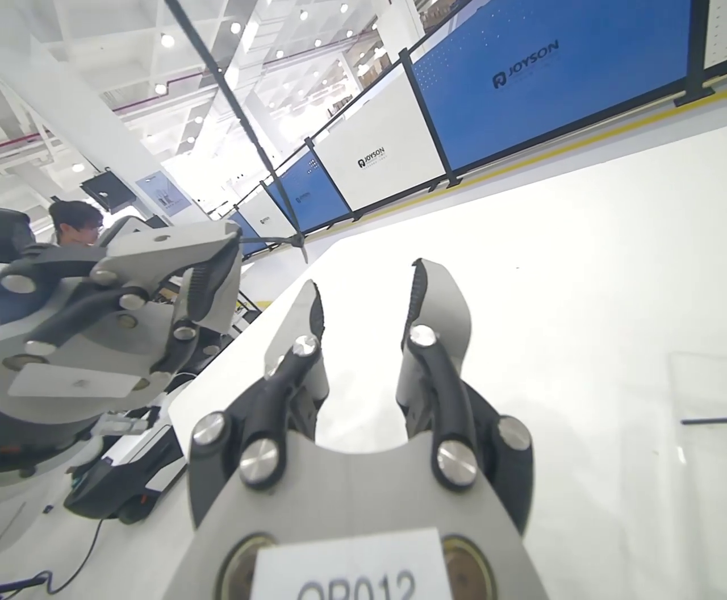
**Question:** Compare the depth of the surface at (572, 56) and the surface at (408, 203); which is closer to the camera?
**Answer:** the surface at (572, 56)

**Question:** Range to the surface at (251, 86)? No need to be exact.
**Answer:** The surface at (251, 86) sits about 514 centimetres away.

**Question:** Are the camera and the surface at (301, 115) separated by more than 1000 centimetres?
**Answer:** No.

